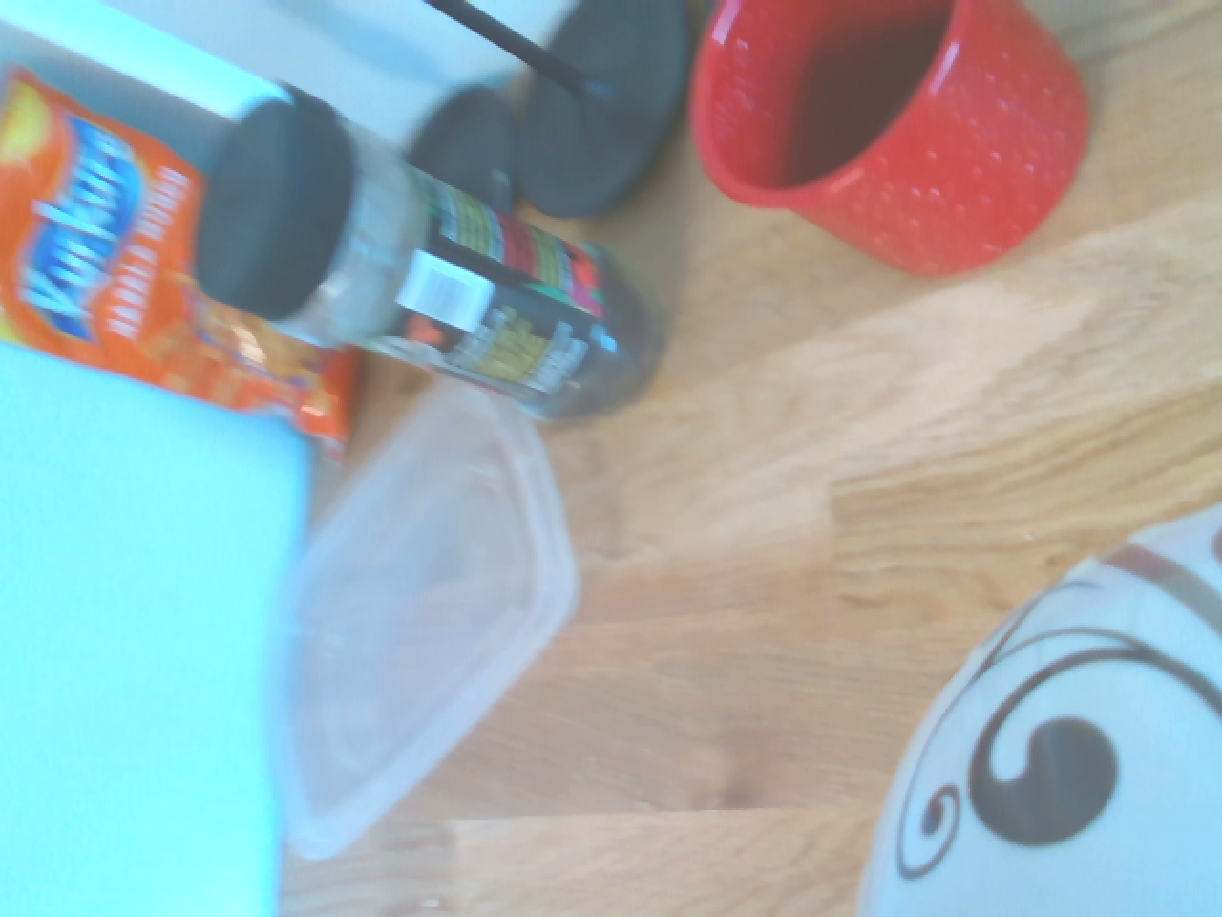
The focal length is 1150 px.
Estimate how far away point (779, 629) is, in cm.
38.0
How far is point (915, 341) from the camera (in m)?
0.367
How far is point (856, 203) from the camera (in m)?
0.311
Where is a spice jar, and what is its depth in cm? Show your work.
Pixel: (421, 268)
Endpoints: (211, 172), (641, 387)
Size in the image = √((641 - 211)² + (387 - 172)²) = 481 px
Physical size ≈ 17.1 cm
Distance from the camera = focal length × physical size / size in the image = 1150 × 17.1 / 481 = 40.9 cm
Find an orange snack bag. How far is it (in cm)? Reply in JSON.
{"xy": [151, 287], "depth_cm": 59.0}
